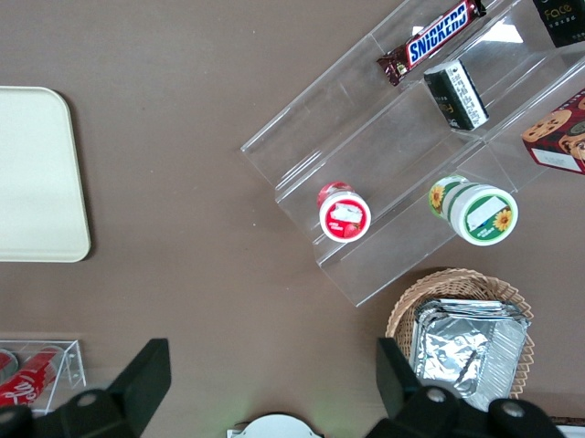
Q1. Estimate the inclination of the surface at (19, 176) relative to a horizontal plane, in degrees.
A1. 0°.

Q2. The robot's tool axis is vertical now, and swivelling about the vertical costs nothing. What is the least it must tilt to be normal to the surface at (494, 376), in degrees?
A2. 39°.

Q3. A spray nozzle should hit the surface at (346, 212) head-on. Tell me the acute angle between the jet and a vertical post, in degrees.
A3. 4°.

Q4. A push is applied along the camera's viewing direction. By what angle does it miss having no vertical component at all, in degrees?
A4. 73°.

